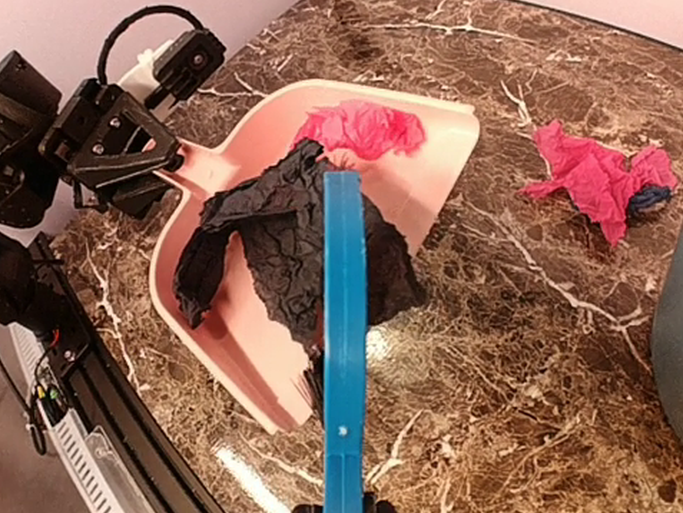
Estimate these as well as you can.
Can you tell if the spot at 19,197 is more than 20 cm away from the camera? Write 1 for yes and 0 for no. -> 1
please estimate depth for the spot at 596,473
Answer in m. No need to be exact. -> 0.30 m
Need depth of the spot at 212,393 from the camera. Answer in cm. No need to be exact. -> 45 cm
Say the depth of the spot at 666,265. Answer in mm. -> 358 mm
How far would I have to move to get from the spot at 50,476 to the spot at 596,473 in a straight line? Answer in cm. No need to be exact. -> 55 cm
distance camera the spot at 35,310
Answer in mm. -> 527 mm
